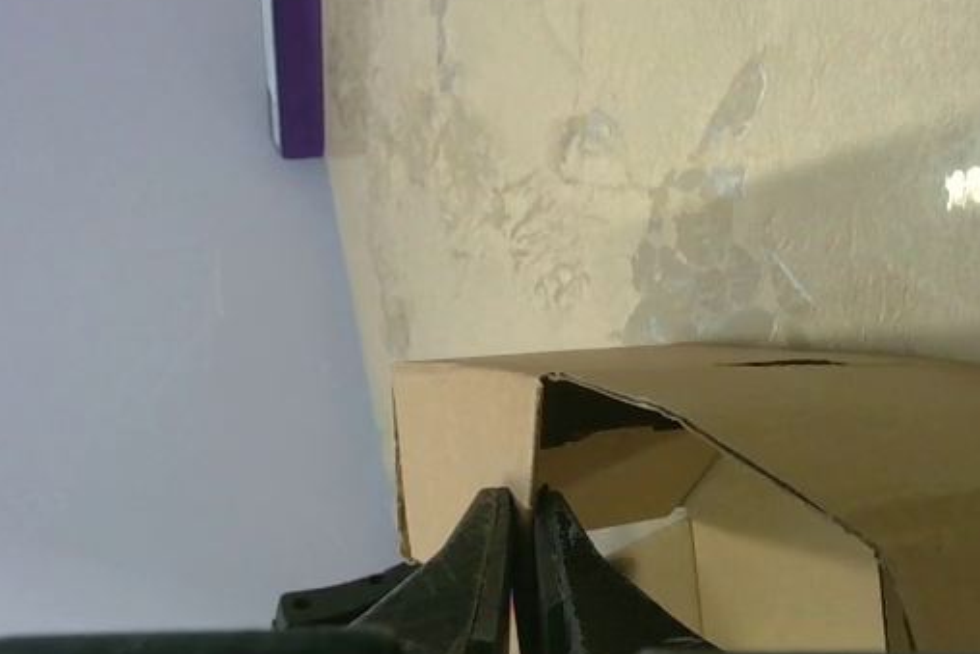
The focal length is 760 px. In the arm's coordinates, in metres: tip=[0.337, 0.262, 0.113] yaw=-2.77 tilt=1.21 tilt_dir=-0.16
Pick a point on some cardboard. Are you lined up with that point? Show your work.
Cardboard: at (861, 500)
Going straight down, the gripper lands at: (892, 427)
Error right in the image ≈ 0.069 m (as if seen from straight overhead; perspective puts the point's pixel left of the landing spot)
Error up in the image ≈ 0.033 m (as if seen from straight overhead; perspective puts the point's pixel below the landing spot)
Image right, in the arm's axes = (cos(yaw), sin(yaw)) = (cos(-2.77), sin(-2.77)) = (-0.932, -0.363)
Image up, in the arm's axes = (-sin(yaw), cos(yaw)) = (0.363, -0.932)
Move = error right × image right + error up × image up = 0.069 × (-0.932, -0.363) + 0.033 × (0.363, -0.932) = (-0.052, -0.056) m
New position = tip + move = (0.337, 0.262) + (-0.052, -0.056) = (0.285, 0.206) m
Length of the move = √((-0.052)² + (-0.056)²) = 0.076 m
Lined up (within 0.02 m)? 0.076 ≥ 0.02, so no
